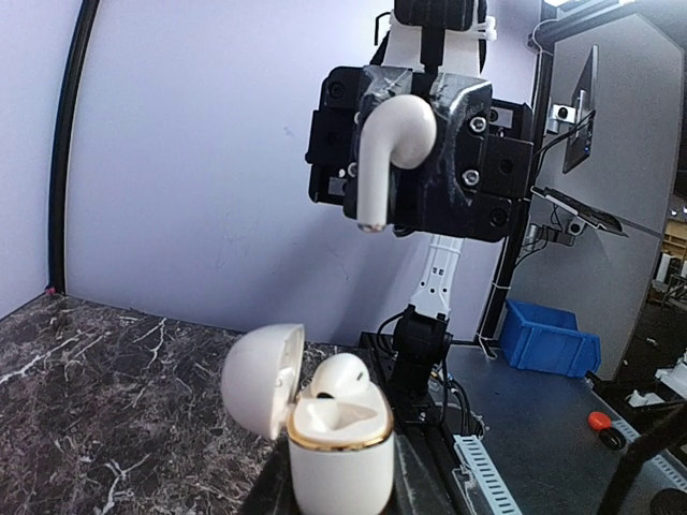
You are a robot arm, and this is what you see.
up or down in the image to move the gripper toward the white seated earbud? Answer: Up.
Which vertical direction in the image takes the gripper toward the charging case at [339, 437], down or up? Answer: Up.
